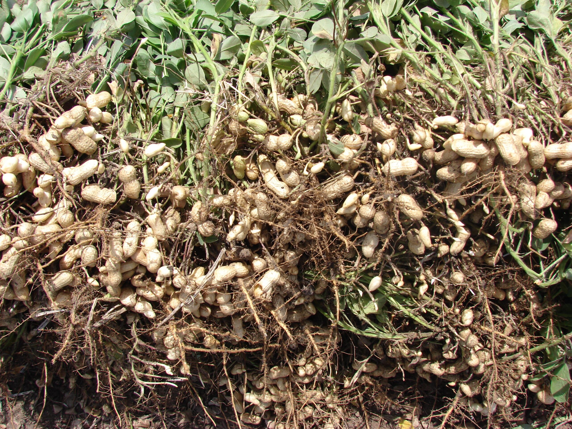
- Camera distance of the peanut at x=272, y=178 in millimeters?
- About 456 mm.
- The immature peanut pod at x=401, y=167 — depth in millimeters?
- About 435 mm.
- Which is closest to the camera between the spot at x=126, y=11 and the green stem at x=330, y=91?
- The green stem at x=330, y=91.
